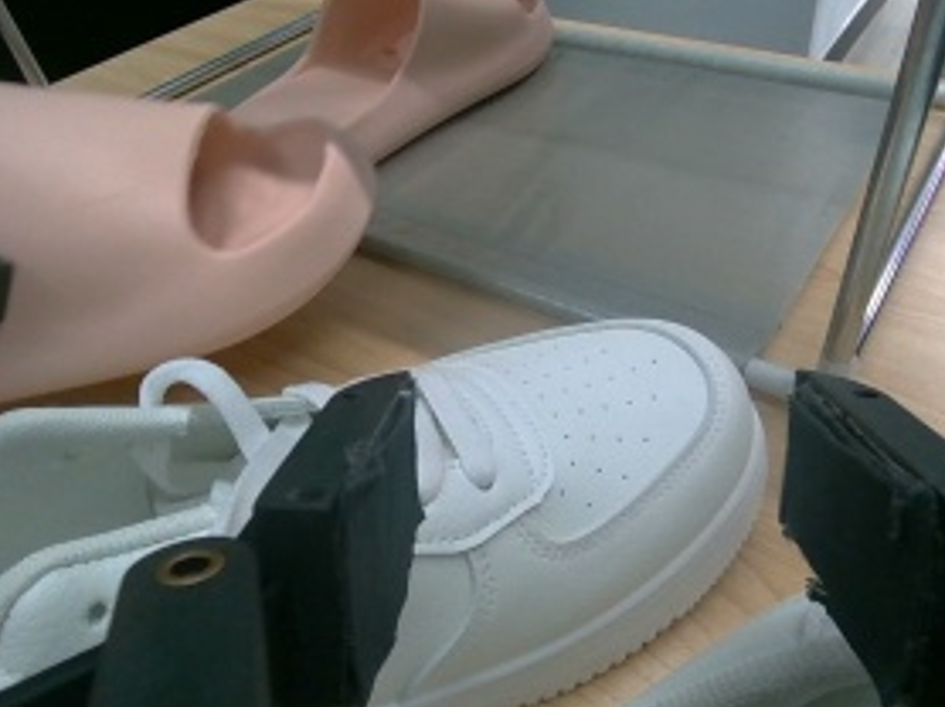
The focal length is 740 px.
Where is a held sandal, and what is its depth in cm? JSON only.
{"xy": [107, 232], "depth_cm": 24.3}
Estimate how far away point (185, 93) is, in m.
0.51
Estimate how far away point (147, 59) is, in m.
0.56
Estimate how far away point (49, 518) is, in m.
0.17
